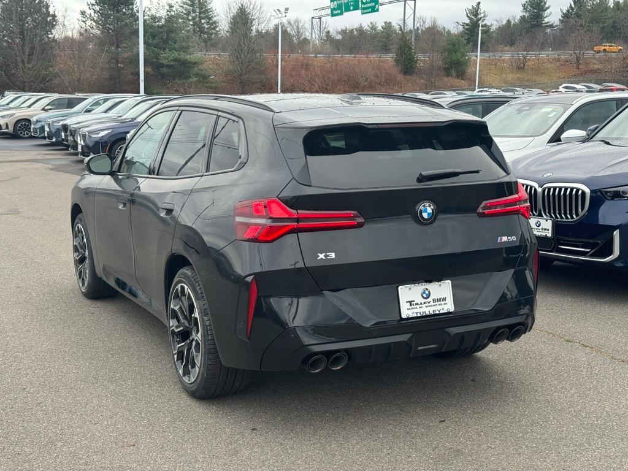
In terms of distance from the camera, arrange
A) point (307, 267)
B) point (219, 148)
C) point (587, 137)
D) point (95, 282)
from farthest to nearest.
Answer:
point (587, 137)
point (95, 282)
point (219, 148)
point (307, 267)

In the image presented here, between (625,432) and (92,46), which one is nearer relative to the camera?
(625,432)

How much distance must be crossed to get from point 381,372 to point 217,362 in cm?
116

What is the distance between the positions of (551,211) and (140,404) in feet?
13.5

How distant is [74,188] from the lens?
649 cm

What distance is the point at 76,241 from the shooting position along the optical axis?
21.7 feet

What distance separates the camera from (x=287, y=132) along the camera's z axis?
3.84m

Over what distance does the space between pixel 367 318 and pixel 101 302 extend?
11.2 ft

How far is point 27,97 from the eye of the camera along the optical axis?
33750 mm

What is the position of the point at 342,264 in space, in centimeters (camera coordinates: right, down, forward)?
(14, 14, 362)

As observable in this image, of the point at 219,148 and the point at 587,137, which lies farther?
the point at 587,137

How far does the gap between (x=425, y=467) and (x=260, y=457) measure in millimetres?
764

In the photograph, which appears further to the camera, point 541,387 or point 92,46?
point 92,46

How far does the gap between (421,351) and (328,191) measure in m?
0.96

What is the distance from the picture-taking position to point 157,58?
188 ft

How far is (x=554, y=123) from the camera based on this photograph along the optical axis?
9.89 m

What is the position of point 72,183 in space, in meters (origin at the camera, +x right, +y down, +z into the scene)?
(-4.96, -1.08, 15.41)

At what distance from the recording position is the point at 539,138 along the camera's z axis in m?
9.71

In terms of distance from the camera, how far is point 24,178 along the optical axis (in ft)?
53.5

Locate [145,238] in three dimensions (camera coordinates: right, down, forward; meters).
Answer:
(-1.07, 0.02, 4.78)

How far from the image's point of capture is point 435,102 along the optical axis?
4.82 meters

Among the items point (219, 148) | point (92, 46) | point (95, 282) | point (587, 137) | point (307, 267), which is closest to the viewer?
point (307, 267)

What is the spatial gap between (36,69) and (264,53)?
60.5ft
